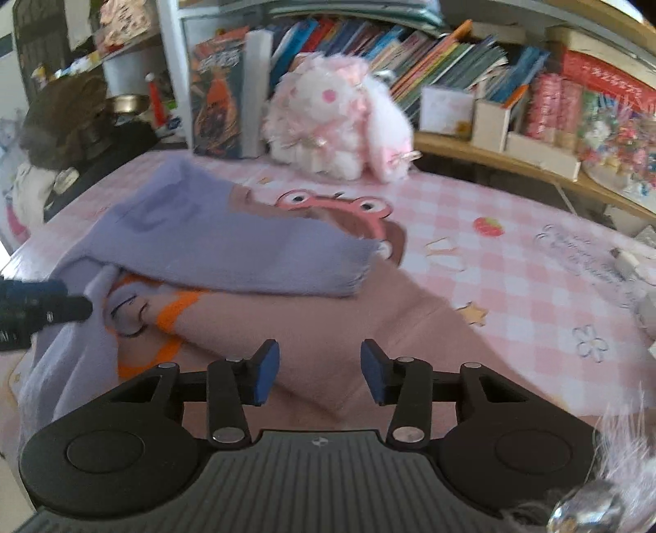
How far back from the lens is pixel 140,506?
The depth is 1.3 inches.
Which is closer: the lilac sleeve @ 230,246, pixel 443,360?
Pixel 443,360, I think.
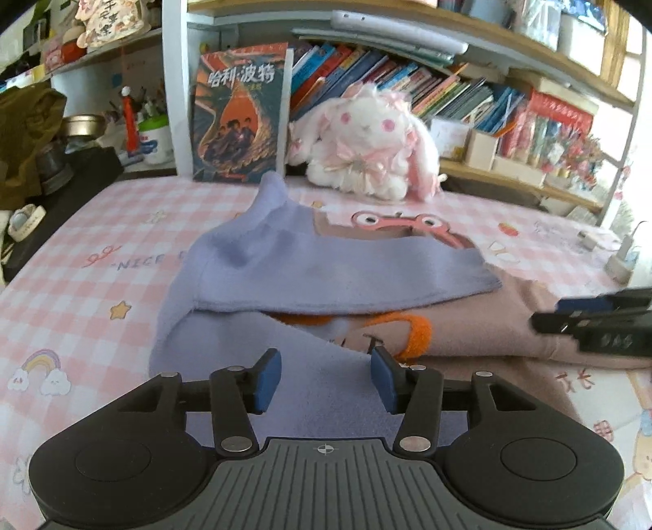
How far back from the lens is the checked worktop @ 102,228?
The depth is 14.6 inches.
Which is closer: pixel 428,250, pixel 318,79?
Pixel 428,250, I think.
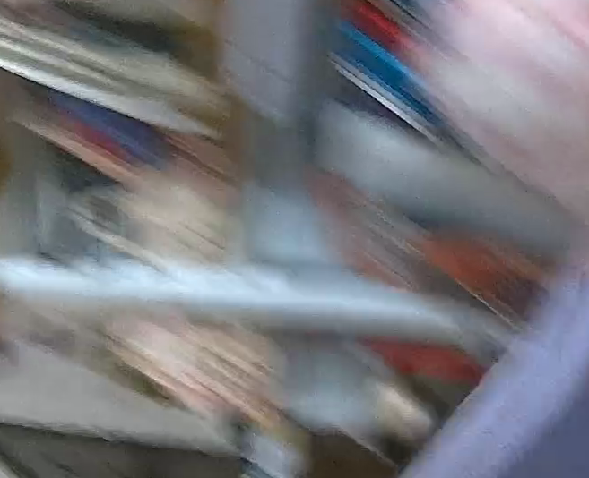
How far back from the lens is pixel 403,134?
The depth is 21.3 inches.
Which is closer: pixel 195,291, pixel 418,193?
Pixel 418,193, I think.
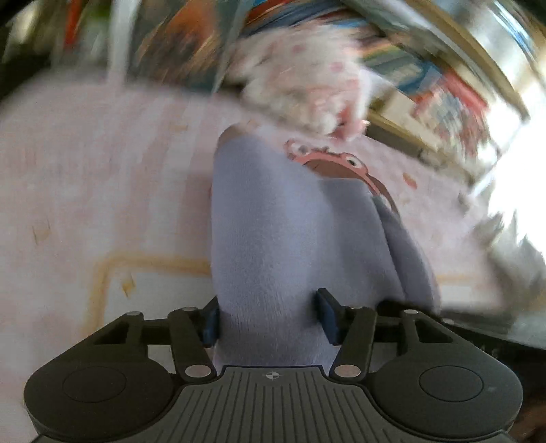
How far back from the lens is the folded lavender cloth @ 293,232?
The depth is 5.5 inches.
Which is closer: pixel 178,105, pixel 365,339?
Pixel 365,339, I think.
